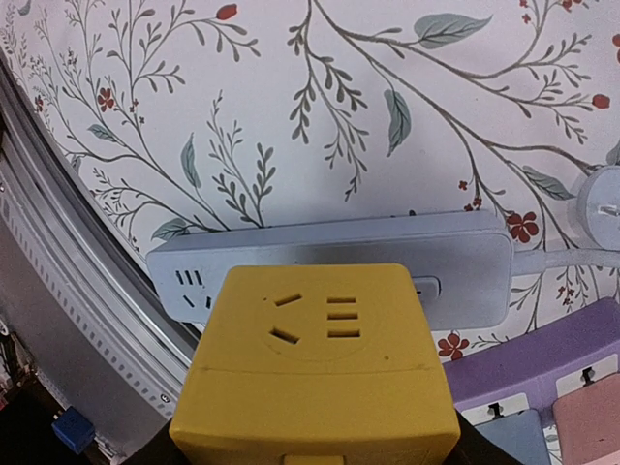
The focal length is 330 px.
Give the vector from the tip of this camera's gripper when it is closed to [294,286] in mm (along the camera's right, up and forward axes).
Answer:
(-6, 37, 0)

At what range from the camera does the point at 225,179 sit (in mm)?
160

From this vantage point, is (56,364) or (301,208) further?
(56,364)

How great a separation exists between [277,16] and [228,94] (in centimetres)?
4.3

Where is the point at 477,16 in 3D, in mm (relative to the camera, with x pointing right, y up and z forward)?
(64, 83, 99)

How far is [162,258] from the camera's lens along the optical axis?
156mm

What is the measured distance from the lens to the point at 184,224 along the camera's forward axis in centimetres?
17.8

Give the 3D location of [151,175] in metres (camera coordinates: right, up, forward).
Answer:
(-0.092, 0.031, 0.173)

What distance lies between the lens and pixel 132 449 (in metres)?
0.402

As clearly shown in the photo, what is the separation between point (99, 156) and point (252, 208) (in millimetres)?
117

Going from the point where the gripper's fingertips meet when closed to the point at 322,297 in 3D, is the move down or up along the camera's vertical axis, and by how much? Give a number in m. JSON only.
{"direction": "up", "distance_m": 0.035}

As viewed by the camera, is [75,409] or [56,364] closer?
[56,364]

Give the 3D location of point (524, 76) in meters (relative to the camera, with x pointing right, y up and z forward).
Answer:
(0.084, 0.061, 0.102)

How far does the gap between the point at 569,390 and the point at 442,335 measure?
0.075 m

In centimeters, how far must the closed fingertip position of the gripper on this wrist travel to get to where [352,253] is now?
5.5

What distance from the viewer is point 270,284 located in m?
0.094

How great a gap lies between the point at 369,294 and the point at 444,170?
6.9cm

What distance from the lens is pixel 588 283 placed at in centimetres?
12.2

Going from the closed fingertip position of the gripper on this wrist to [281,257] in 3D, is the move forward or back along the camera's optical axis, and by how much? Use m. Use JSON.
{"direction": "forward", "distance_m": 0.040}

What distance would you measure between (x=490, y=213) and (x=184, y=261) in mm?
140

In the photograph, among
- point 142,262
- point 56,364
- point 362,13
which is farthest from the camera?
point 56,364

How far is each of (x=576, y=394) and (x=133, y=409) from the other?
0.417 metres

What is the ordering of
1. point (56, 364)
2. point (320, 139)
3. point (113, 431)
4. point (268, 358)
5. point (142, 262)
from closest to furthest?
1. point (268, 358)
2. point (320, 139)
3. point (142, 262)
4. point (56, 364)
5. point (113, 431)

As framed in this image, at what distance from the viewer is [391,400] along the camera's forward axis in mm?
60

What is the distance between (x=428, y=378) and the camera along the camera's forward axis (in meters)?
0.064

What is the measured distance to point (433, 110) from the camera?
4.71 inches

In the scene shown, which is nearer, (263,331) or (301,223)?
(263,331)
